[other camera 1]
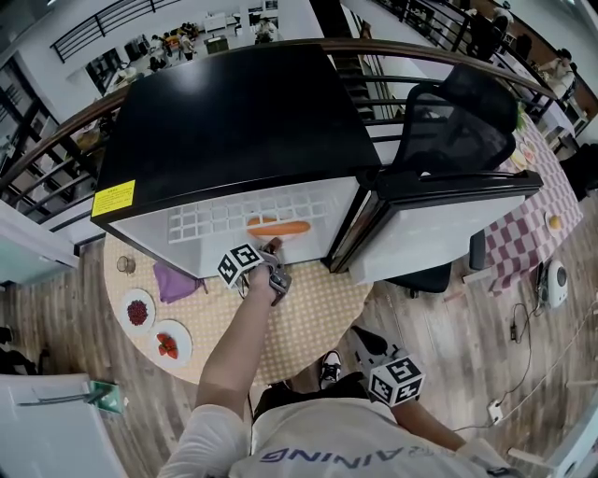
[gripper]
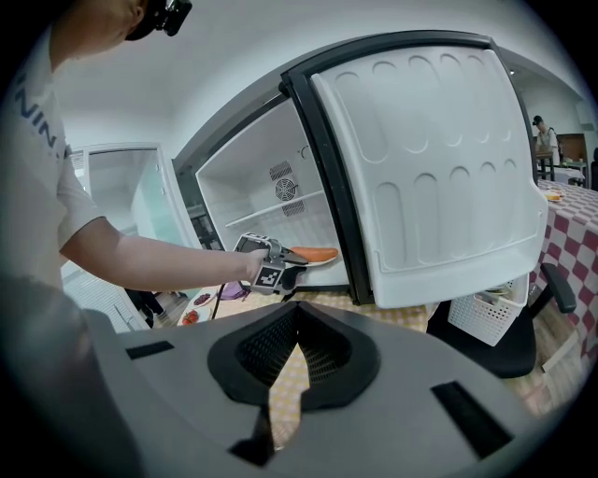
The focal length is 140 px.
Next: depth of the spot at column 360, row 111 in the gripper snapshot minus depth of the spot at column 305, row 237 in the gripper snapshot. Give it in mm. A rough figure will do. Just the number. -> -373
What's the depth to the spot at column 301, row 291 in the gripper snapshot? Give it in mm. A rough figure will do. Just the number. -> 374
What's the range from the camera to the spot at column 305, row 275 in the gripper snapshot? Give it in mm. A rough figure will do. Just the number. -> 362
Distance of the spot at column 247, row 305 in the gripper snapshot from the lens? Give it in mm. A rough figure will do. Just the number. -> 392
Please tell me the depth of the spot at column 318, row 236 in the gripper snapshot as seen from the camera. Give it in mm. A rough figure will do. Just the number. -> 492
